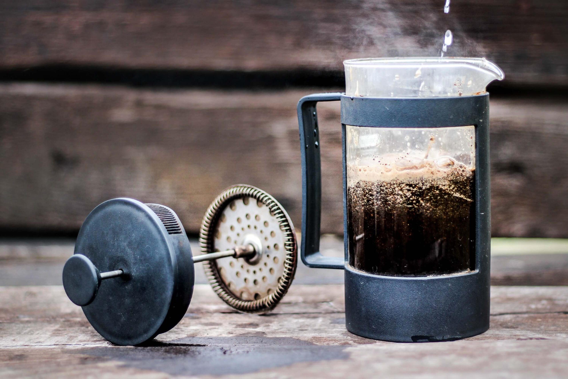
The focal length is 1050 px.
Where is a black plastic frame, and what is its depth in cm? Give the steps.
Location: (403, 294)
Endpoints: (379, 98), (424, 340)
Span in the image = sqrt((424 - 379)**2 + (340 - 98)**2) = 246 px
Physical span ~ 15.7 cm
Depth = focal length * physical span / span in the image = 1050 * 15.7 / 246 = 67.0 cm
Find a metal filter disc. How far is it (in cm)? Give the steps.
Location: (257, 231)
Endpoints: (239, 185), (259, 312)
Span in the image = sqrt((259 - 239)**2 + (312 - 185)**2) = 129 px
Physical span ~ 9.2 cm
Depth = focal length * physical span / span in the image = 1050 * 9.2 / 129 = 74.9 cm
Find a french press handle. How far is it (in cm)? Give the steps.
Location: (313, 182)
Endpoints: (309, 95), (314, 266)
Span in the image = sqrt((314 - 309)**2 + (266 - 95)**2) = 171 px
Physical span ~ 11.8 cm
Depth = focal length * physical span / span in the image = 1050 * 11.8 / 171 = 72.5 cm
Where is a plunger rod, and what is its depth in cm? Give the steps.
Location: (227, 253)
Endpoints: (193, 259), (254, 249)
Span in the image = sqrt((254 - 193)**2 + (259 - 249)**2) = 62 px
Physical span ~ 4.3 cm
Depth = focal length * physical span / span in the image = 1050 * 4.3 / 62 = 72.8 cm
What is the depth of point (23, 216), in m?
0.906
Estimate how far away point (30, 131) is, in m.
0.892
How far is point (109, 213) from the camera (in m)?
0.667
